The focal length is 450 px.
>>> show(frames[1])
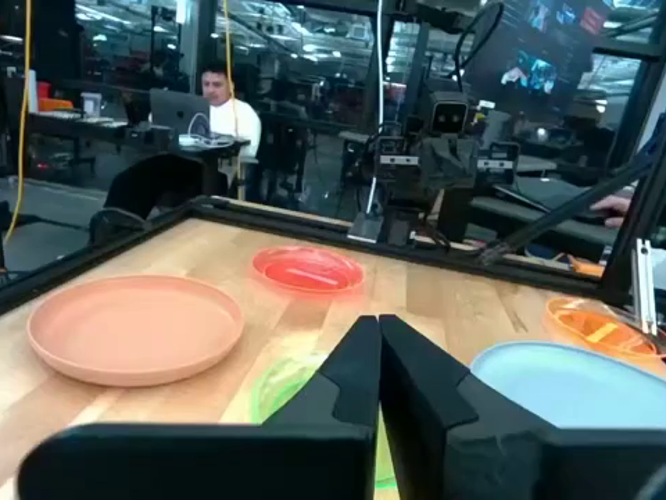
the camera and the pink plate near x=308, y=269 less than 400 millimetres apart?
Nope

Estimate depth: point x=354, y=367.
Approximately 76 millimetres

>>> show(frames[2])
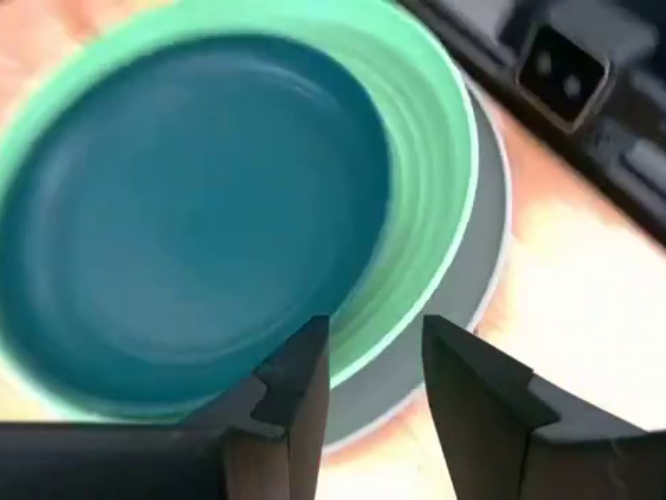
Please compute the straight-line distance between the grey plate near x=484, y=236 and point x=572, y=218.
Approximately 56 millimetres

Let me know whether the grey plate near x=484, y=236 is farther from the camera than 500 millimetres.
Nope

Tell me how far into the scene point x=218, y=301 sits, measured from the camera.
Approximately 210 millimetres

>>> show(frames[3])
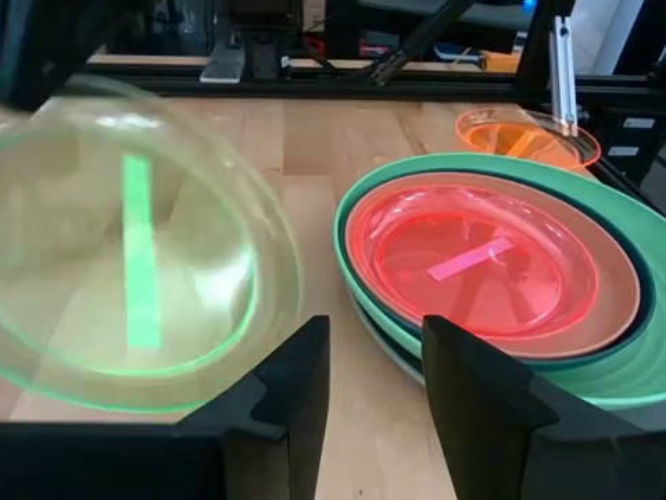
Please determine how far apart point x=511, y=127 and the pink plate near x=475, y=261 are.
Approximately 303 millimetres

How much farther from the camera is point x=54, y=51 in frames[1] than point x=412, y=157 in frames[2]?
2982 millimetres

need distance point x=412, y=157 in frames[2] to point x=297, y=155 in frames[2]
Approximately 58 millimetres

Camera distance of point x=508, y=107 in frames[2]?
Approximately 247 millimetres

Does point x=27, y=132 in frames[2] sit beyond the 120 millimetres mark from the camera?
Yep

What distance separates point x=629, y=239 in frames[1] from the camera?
Approximately 714 millimetres

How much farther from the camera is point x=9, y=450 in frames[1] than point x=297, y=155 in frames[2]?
62 millimetres

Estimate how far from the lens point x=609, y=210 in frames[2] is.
Approximately 224 millimetres

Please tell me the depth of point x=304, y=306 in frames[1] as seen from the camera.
Approximately 557 millimetres

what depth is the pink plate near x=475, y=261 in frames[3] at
Approximately 330 millimetres

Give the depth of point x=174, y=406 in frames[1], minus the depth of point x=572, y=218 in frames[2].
129 millimetres

